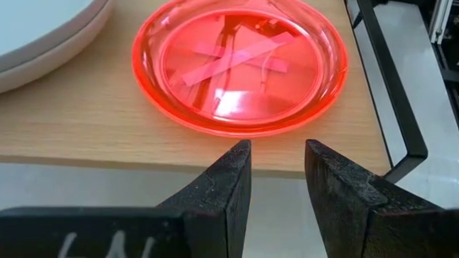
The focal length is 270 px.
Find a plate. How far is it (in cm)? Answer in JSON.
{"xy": [240, 60], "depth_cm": 21.4}
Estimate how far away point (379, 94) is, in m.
0.20
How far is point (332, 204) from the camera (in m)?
0.08
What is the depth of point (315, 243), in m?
0.28
